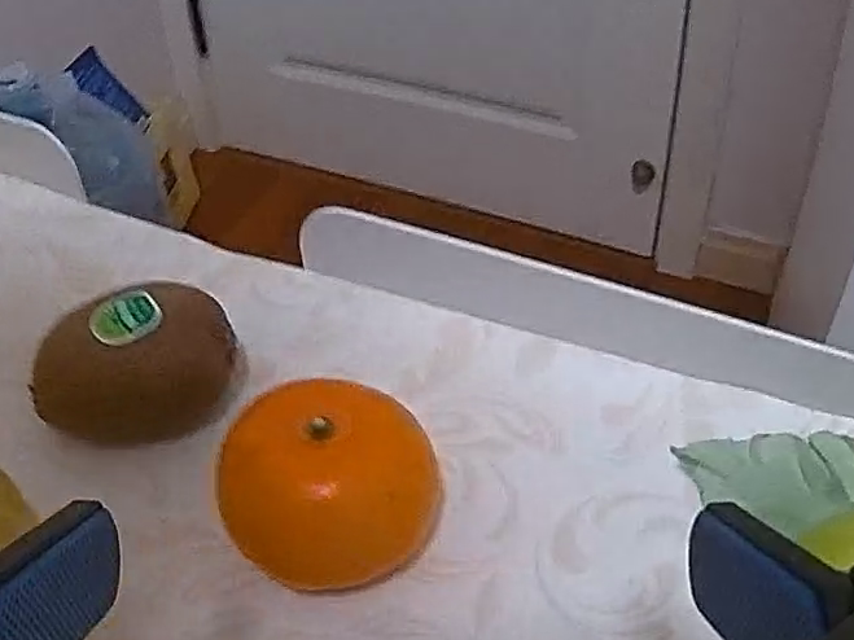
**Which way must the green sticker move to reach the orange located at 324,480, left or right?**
Right.

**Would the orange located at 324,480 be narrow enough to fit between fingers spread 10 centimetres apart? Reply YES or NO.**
YES.

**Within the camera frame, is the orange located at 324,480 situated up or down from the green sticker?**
Down.

